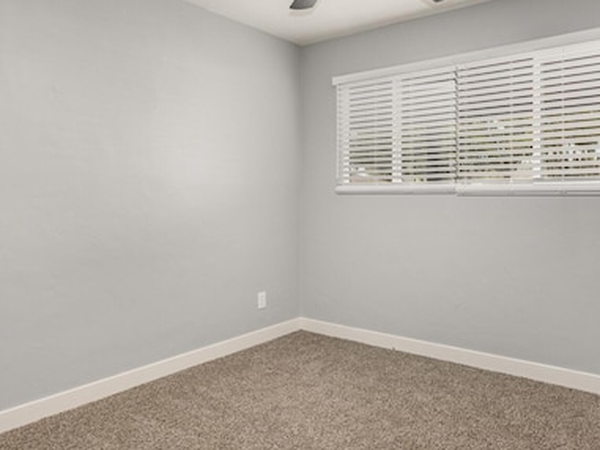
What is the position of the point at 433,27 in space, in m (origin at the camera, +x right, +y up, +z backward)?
(0.94, 1.39, -3.40)

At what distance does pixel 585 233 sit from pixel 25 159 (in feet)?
10.00

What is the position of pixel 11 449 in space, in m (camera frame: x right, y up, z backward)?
(-1.28, -0.99, -2.39)

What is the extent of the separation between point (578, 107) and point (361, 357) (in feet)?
6.97

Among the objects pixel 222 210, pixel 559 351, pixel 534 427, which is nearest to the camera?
pixel 534 427

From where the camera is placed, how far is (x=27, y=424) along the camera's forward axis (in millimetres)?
2630

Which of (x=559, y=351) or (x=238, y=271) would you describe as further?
(x=238, y=271)

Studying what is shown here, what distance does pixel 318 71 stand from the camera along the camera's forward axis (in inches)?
161

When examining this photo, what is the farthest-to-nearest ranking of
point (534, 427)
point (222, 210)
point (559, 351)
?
1. point (222, 210)
2. point (559, 351)
3. point (534, 427)

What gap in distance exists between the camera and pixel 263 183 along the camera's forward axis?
12.8 feet

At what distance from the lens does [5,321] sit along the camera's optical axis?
2.55m

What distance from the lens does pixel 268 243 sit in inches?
157

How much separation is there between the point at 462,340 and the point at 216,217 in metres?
1.88

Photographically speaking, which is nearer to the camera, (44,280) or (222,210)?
(44,280)

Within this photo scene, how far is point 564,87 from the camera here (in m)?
2.84

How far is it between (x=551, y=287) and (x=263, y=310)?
2061mm

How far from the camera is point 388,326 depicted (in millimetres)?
3765

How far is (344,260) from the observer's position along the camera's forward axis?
3.99 metres

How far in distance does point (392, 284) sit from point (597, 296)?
4.44 feet

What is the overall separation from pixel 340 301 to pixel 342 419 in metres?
1.48

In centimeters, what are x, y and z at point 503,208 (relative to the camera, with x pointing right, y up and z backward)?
(130, 11, -315)

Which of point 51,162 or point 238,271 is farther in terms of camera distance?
point 238,271

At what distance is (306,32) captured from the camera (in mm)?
3840
